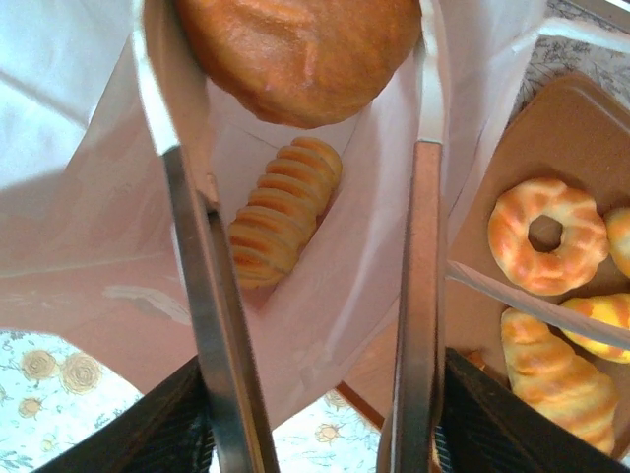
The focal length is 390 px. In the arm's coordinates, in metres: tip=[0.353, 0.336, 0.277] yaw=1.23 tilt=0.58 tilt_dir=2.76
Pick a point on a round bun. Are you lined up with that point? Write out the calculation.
Round bun: at (296, 74)
Where the gripper would land: (316, 307)
Error right in the picture: about -0.008 m
Error up in the picture: about 0.087 m
Picture right, in the arm's axes = (cos(yaw), sin(yaw)) = (cos(1.23), sin(1.23)) = (0.334, 0.942)
Picture up, in the arm's axes = (-sin(yaw), cos(yaw)) = (-0.942, 0.334)
Move = error right * picture right + error up * picture up = -0.008 * (0.334, 0.942) + 0.087 * (-0.942, 0.334) = (-0.085, 0.022) m
Target = tip + move = (0.353, 0.336) + (-0.085, 0.022) = (0.268, 0.358) m
Distance to move = sqrt((-0.085)^2 + 0.022^2) = 0.088 m
Lined up (within 0.02 m)? 0.088 >= 0.02, so no
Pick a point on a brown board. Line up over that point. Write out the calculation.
Brown board: at (551, 129)
Where the gripper would land: (316, 307)
Error right in the picture: about 0.231 m
Error up in the picture: about 0.166 m
Picture right, in the arm's axes = (cos(yaw), sin(yaw)) = (cos(1.23), sin(1.23)) = (0.334, 0.942)
Picture up, in the arm's axes = (-sin(yaw), cos(yaw)) = (-0.942, 0.334)
Move = error right * picture right + error up * picture up = 0.231 * (0.334, 0.942) + 0.166 * (-0.942, 0.334) = (-0.079, 0.273) m
Target = tip + move = (0.353, 0.336) + (-0.079, 0.273) = (0.274, 0.609) m
Distance to move = sqrt((-0.079)^2 + 0.273^2) = 0.284 m
Lined up before moving (within 0.02 m)? 0.284 >= 0.02, so no
